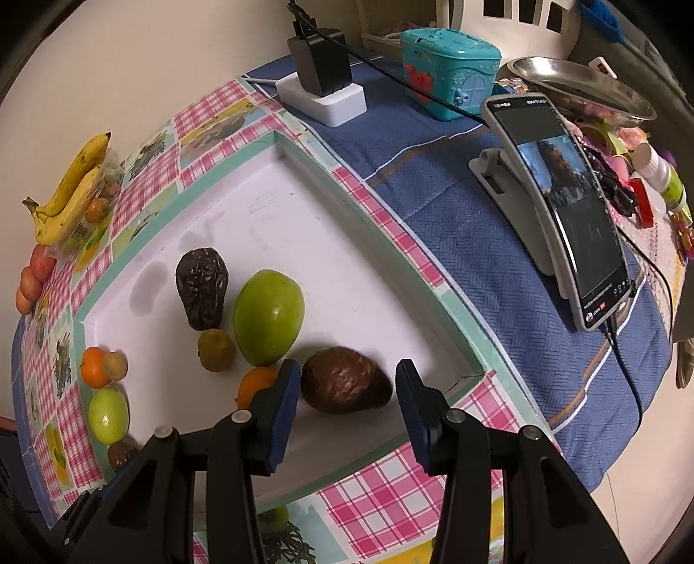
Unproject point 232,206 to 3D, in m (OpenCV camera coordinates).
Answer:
(-0.093, -0.075, 0.196)

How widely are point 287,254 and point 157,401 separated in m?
0.15

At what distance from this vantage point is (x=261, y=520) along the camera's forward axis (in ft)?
0.39

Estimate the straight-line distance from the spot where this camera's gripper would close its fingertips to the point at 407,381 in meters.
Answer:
0.04

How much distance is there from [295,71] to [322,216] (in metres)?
0.30

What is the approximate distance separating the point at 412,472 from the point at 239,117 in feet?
1.21

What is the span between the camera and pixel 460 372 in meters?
0.13

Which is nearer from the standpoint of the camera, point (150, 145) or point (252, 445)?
point (252, 445)

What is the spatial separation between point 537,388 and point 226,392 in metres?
0.19

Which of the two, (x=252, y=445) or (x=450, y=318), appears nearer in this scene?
(x=252, y=445)

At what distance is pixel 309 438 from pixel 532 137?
0.734 ft

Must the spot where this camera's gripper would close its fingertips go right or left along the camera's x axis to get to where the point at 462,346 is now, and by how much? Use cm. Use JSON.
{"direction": "right", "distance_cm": 5.4}

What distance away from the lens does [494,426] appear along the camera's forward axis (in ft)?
0.39

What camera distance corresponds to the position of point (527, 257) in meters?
0.14

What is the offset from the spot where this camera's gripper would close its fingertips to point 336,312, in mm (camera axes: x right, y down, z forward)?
(-6, -28, 24)

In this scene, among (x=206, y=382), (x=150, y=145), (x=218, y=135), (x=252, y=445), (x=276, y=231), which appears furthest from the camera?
(x=150, y=145)

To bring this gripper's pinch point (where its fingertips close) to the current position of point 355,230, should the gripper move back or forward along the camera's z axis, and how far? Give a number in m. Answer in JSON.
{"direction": "forward", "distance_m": 0.032}

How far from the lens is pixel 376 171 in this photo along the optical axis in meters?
0.18

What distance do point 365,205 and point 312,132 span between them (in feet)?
0.34

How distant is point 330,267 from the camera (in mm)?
163

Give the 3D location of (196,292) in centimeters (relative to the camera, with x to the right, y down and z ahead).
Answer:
(-9.2, -0.4, 14.7)

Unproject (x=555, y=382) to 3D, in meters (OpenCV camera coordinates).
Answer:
(0.121, 0.048, 0.112)

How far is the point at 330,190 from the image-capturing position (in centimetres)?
16.4

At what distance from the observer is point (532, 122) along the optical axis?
0.11 meters

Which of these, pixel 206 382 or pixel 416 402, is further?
pixel 206 382

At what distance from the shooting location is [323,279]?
0.16 m

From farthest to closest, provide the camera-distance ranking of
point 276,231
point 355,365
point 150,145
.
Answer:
point 150,145 → point 276,231 → point 355,365
